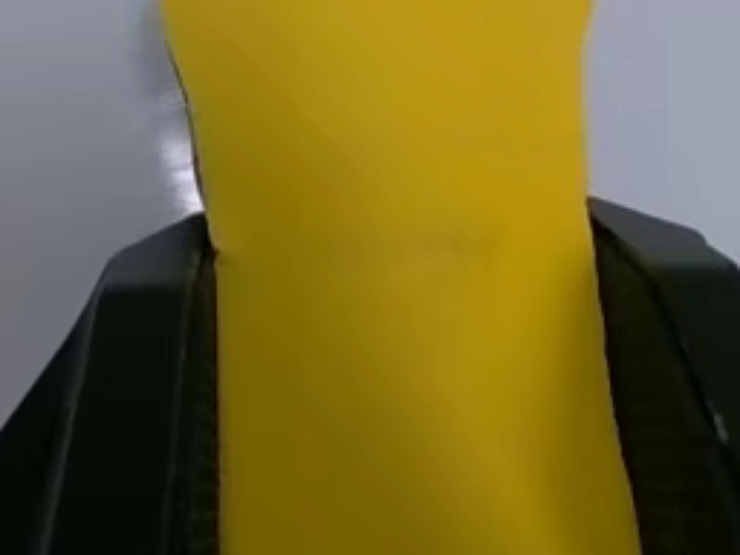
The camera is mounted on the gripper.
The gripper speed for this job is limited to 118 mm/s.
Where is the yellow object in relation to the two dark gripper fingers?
Between the two fingers

How far away does the spot at pixel (628, 319) sit from the point where this was shot?
8.6 cm

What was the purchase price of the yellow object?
The price of the yellow object cannot be determined from the photo.

Check: the spot at (394, 330) nearer than 5 cm to camera? Answer yes or no.
no

i need the depth for the spot at pixel (533, 539)
8.3 cm

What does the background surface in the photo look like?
The background is a plain, pale grey surface with a bright reflection on it.

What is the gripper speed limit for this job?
The gripper speed limit for this job is 118 mm/s.

Tell me the distance from the viewpoint to the spot at pixel (576, 423).
8.6 cm

